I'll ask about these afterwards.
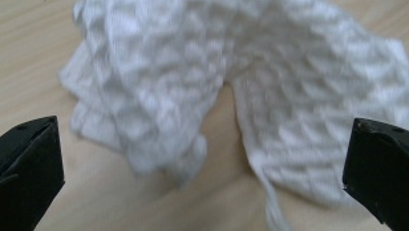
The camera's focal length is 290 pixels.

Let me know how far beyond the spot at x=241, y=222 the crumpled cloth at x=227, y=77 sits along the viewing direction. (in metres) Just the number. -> 0.022
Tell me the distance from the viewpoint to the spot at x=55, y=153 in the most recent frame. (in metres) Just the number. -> 0.082
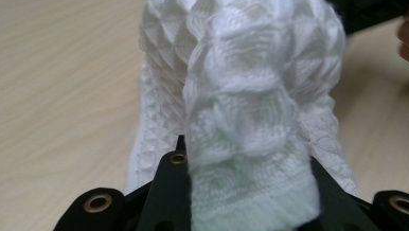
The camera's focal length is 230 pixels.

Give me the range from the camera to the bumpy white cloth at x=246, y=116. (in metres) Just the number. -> 0.062
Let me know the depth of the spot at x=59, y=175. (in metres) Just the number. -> 0.143
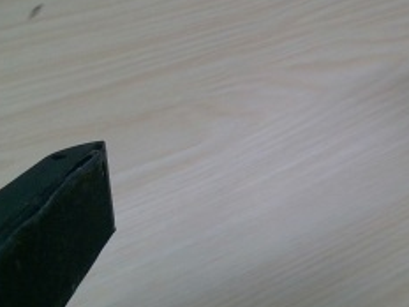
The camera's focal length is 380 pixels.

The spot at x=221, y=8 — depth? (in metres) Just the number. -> 0.249
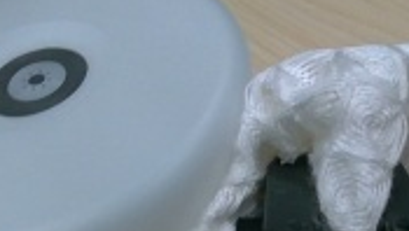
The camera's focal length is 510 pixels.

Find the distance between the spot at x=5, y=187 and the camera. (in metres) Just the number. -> 0.084
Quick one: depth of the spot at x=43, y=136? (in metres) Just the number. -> 0.091
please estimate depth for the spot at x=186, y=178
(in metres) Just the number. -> 0.082
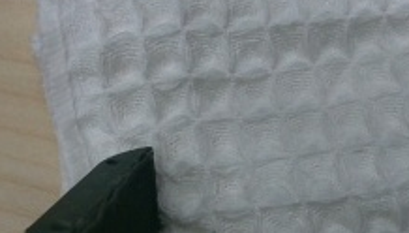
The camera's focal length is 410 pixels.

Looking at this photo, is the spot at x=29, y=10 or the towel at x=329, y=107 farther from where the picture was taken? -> spot at x=29, y=10
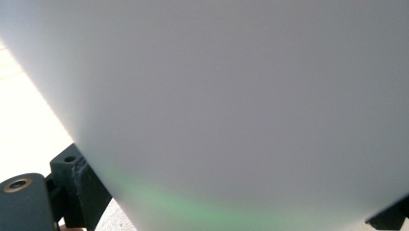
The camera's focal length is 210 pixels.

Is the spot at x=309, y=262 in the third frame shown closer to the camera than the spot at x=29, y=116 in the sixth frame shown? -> Yes
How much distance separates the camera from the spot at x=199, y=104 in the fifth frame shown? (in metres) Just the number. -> 0.114
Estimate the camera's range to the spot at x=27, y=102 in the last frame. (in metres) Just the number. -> 0.180
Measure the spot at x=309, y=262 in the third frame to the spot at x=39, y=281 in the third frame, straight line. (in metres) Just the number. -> 0.103
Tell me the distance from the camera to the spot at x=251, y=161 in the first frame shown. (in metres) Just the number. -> 0.153
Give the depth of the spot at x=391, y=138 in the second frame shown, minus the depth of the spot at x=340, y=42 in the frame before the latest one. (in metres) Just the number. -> 0.044
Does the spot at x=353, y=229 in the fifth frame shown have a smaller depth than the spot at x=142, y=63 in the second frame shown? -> Yes
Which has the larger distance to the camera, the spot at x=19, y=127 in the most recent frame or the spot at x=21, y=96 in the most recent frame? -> spot at x=21, y=96 in the most recent frame
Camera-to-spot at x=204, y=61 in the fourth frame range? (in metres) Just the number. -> 0.096
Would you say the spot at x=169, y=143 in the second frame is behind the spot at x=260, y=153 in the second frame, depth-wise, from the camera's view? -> Yes
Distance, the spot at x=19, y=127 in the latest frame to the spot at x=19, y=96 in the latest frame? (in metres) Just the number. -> 0.043
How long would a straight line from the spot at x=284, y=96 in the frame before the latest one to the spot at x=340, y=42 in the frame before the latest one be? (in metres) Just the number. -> 0.023
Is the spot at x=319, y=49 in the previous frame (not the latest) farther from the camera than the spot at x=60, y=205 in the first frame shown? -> No
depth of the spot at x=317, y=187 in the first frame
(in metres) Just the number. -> 0.141
